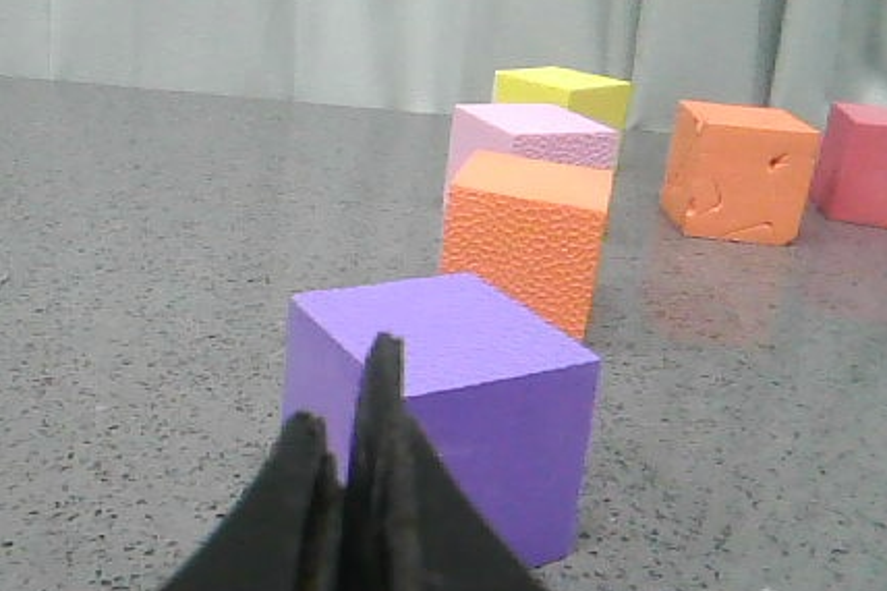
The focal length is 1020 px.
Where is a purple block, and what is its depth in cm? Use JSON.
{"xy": [448, 407], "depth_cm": 23.4}
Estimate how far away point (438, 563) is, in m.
0.079
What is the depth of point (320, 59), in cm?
76.5
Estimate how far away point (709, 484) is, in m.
0.316
